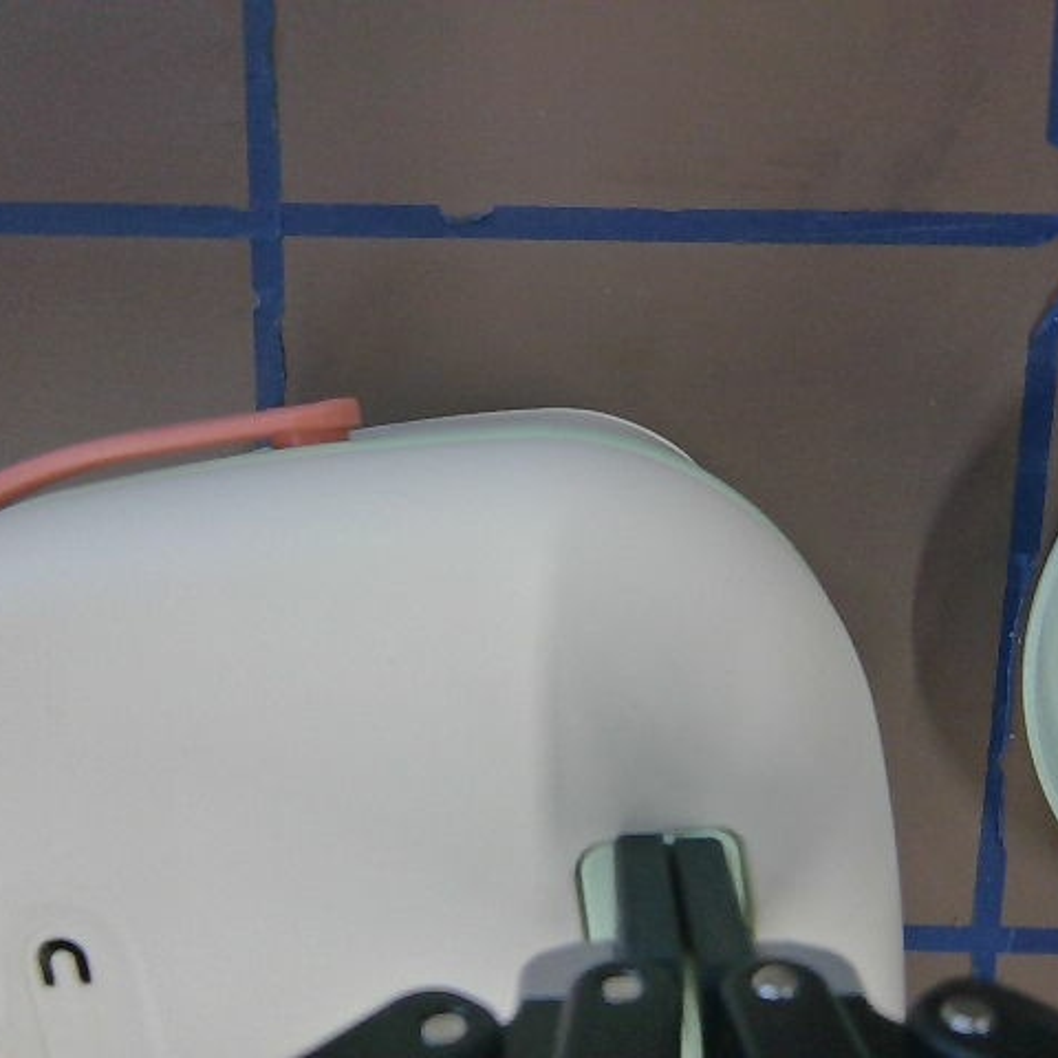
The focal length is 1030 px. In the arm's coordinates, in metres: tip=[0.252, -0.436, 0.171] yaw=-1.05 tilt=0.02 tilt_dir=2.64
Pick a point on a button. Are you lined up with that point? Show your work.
Button: pixel (602, 887)
Where the gripper would land: (633, 636)
Offset right in the picture ~ -0.010 m
Offset up in the picture ~ 0.005 m (measured parallel to the ground, though from here the point appears below the landing spot)
Picture right, in the arm's axes = (cos(yaw), sin(yaw)) = (cos(-1.05), sin(-1.05)) = (0.498, -0.867)
Picture up, in the arm's axes = (-sin(yaw), cos(yaw)) = (0.867, 0.498)
Move = offset right * picture right + offset up * picture up = -0.010 * (0.498, -0.867) + 0.005 * (0.867, 0.498) = (-0.001, 0.011) m
Goal = tip + move = (0.252, -0.436) + (-0.001, 0.011) = (0.251, -0.425) m
Length of the move = sqrt((-0.001)**2 + 0.011**2) = 0.011 m
Lined up (within 0.02 m)? 0.011 < 0.02, so yes
